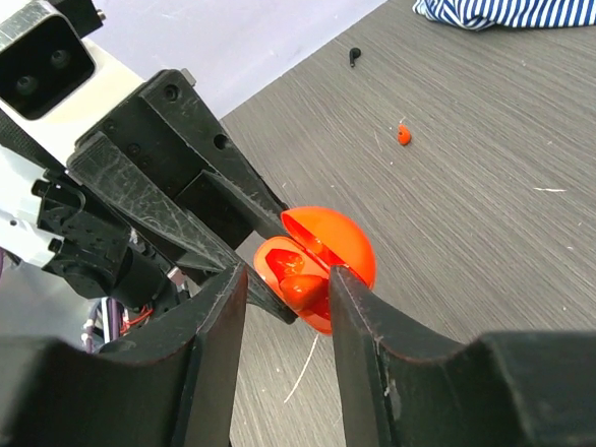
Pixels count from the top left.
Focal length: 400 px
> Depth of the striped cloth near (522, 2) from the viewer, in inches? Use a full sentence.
In this image, the depth of the striped cloth near (522, 2) is roughly 18.5 inches.
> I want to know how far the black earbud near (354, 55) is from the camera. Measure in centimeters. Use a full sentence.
From the lens, the black earbud near (354, 55) is about 58.5 centimeters away.
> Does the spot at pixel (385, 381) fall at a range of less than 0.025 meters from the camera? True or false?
false
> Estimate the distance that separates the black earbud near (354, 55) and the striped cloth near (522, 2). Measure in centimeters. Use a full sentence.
The segment joining the black earbud near (354, 55) and the striped cloth near (522, 2) has a length of 21.5 centimeters.
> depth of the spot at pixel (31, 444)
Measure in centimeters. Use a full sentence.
The range from the camera to the spot at pixel (31, 444) is 3.4 centimeters.
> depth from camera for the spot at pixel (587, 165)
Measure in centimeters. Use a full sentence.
Relative to the camera, the spot at pixel (587, 165) sits at a depth of 36.1 centimeters.
